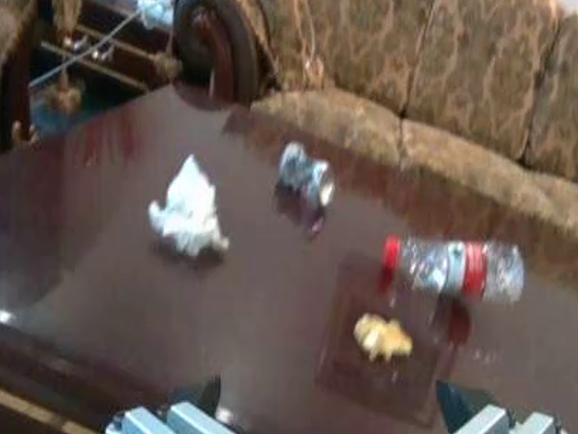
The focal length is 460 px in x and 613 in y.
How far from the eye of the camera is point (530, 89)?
1902 millimetres

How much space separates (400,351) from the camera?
1.631 feet

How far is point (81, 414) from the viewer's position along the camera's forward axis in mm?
414

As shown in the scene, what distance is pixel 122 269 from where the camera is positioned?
1.582 ft

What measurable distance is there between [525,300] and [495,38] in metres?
1.465

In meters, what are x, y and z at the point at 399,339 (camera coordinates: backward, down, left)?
(-0.514, 0.105, -0.125)

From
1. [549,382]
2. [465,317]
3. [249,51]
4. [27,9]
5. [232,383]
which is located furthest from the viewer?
[249,51]

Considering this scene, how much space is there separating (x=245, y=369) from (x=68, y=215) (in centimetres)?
26.7

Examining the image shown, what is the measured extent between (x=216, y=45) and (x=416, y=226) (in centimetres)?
96.1

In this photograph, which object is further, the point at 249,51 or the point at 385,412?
the point at 249,51

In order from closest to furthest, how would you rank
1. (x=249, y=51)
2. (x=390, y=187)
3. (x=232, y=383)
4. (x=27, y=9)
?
1. (x=232, y=383)
2. (x=390, y=187)
3. (x=27, y=9)
4. (x=249, y=51)

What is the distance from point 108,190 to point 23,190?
0.097m

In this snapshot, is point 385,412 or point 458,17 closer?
point 385,412

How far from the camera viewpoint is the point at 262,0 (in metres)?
1.660

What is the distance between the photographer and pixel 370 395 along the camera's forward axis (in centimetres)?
42.8

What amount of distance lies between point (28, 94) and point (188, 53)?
531mm

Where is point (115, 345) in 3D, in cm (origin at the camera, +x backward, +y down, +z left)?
(-39.6, 8.3, 14.9)

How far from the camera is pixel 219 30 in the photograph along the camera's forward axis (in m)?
1.535

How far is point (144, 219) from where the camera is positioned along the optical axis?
0.577 m

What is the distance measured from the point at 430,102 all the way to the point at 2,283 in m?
1.815

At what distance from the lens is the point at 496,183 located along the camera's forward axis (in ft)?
4.838

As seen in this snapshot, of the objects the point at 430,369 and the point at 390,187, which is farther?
the point at 390,187

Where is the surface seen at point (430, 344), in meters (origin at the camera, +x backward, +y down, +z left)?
(-0.527, 0.111, -0.165)
